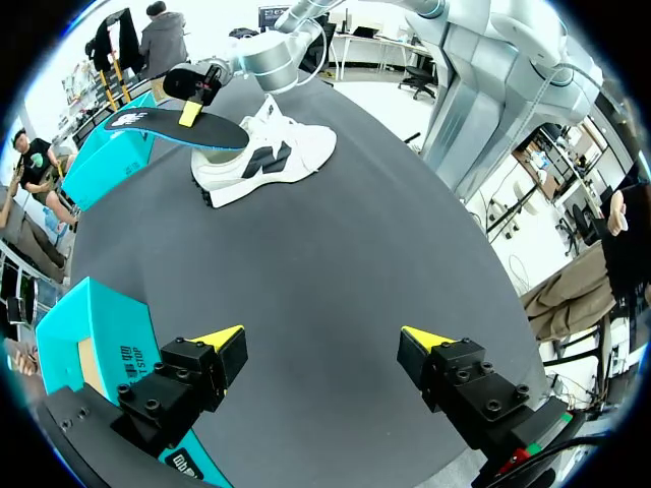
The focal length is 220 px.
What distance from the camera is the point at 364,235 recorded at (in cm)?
35.2

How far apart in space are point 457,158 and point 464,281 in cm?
54.3

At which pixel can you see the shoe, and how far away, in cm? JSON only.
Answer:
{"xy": [276, 157], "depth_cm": 34.2}

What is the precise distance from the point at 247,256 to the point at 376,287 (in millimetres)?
204

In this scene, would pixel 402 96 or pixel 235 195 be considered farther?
pixel 402 96

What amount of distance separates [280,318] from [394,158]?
0.416 m

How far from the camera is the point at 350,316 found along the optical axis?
0.958ft

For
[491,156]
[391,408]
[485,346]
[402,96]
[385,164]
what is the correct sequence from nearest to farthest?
[391,408]
[485,346]
[385,164]
[491,156]
[402,96]

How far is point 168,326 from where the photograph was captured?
0.257 meters

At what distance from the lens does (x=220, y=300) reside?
0.287 m

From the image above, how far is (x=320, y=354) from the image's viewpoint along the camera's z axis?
10.48 inches

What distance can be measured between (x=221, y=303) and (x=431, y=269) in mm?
341

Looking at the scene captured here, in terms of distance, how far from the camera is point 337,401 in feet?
0.778

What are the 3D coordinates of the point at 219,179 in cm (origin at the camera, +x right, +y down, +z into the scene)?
(-17.4, -11.6, 31.4)

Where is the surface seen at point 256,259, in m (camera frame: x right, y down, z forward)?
(-0.103, 0.016, 0.320)

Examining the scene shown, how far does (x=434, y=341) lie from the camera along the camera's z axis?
8.7cm

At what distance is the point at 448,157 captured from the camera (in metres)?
0.639

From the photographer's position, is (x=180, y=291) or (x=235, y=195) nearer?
(x=180, y=291)
